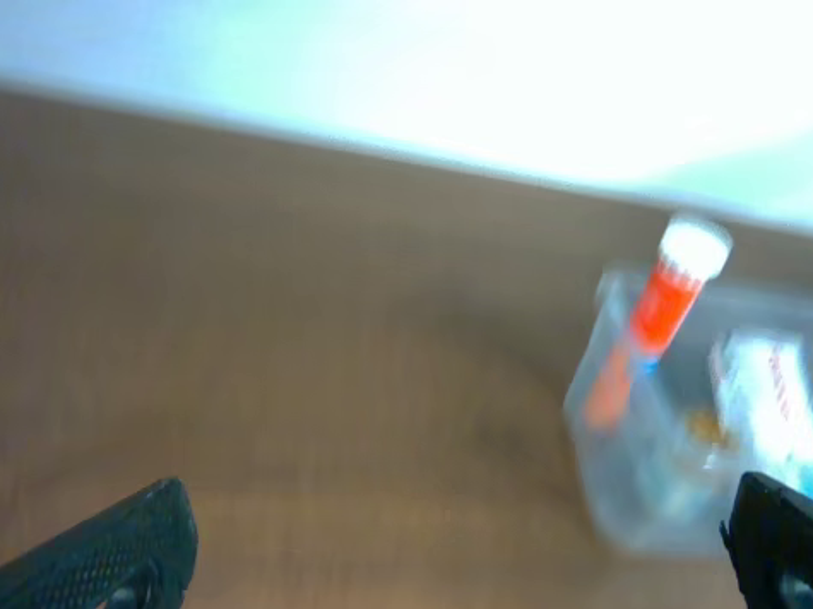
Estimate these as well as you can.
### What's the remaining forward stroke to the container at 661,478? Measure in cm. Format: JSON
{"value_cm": 12.7}

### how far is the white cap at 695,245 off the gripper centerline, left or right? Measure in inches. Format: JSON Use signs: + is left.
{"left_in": -4.7}

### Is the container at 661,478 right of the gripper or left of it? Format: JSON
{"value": "right"}

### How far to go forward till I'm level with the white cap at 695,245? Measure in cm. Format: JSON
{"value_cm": 20.6}

